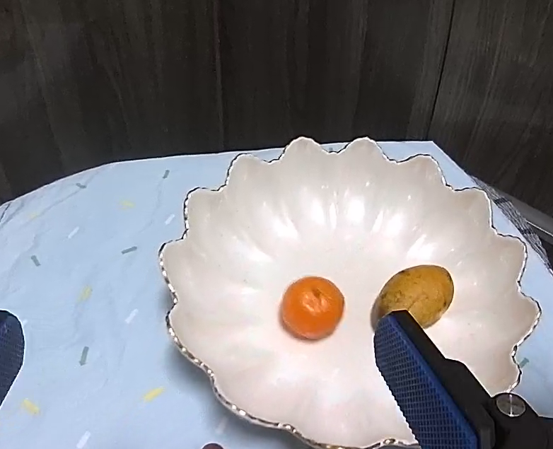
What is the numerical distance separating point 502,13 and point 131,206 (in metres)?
0.464

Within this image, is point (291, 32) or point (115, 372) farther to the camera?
point (291, 32)

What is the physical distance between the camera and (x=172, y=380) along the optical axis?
0.295 meters

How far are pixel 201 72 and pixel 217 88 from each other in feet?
0.190

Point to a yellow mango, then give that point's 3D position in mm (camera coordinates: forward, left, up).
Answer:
(416,293), at (316, -107, -53)

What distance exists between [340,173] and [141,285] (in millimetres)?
206

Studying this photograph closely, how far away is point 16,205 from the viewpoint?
40.2 cm

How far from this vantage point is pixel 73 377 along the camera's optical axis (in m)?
0.282

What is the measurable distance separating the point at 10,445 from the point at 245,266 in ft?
0.769

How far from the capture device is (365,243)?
39.6 centimetres

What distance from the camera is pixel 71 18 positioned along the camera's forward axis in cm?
44.5

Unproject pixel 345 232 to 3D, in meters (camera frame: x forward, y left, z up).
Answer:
(0.401, -0.064, -0.008)

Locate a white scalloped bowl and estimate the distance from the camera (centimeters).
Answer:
[346, 206], 40.5 centimeters

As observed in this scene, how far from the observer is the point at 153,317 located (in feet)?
1.086

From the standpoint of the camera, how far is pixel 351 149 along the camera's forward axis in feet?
1.318

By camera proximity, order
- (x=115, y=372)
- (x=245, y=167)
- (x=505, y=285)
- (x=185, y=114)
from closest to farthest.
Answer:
(x=115, y=372), (x=505, y=285), (x=245, y=167), (x=185, y=114)

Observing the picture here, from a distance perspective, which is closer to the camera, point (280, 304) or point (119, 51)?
point (280, 304)

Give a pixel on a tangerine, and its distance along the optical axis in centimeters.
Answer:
(310, 308), 30.7 centimeters

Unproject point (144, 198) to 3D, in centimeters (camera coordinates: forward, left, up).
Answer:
(42.9, 13.4, 2.6)

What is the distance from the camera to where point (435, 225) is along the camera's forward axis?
381 millimetres
